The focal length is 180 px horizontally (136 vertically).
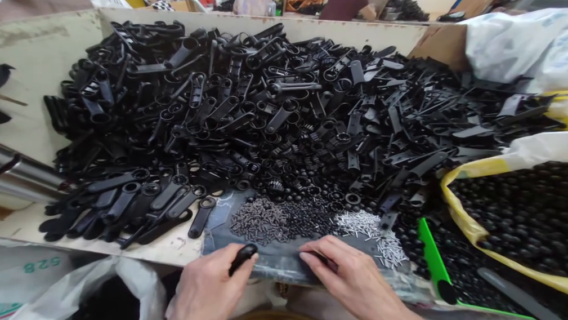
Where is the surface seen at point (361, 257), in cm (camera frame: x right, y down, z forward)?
(10.2, 17.3, 26.0)

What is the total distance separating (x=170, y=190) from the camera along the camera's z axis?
1.022ft

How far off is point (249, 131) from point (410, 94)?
369 mm

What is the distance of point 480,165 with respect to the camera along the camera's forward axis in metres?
0.34

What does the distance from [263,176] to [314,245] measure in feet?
0.62

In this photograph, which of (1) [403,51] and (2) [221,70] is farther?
(1) [403,51]

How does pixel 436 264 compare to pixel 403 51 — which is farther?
pixel 403 51

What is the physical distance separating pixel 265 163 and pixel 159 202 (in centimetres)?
22.2

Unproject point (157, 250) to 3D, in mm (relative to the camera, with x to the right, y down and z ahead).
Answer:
(-214, 202, 275)

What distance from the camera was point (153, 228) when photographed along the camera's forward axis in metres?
0.28

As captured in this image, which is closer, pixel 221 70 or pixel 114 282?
pixel 221 70

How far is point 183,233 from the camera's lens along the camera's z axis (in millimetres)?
300

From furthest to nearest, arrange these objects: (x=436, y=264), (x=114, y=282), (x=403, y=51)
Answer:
(x=114, y=282) > (x=403, y=51) > (x=436, y=264)

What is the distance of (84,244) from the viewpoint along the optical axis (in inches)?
10.23

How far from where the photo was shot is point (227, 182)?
0.38 m

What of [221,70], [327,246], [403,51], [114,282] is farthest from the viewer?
[114,282]

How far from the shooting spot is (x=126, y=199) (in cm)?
28.4

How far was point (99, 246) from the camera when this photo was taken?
263 mm

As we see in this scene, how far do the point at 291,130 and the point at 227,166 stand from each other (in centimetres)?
17.3

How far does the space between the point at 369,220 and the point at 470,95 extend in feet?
1.49

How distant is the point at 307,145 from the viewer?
407mm

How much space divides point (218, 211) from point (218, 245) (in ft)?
0.25

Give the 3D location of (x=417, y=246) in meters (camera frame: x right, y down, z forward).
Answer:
(0.222, 0.194, 0.342)
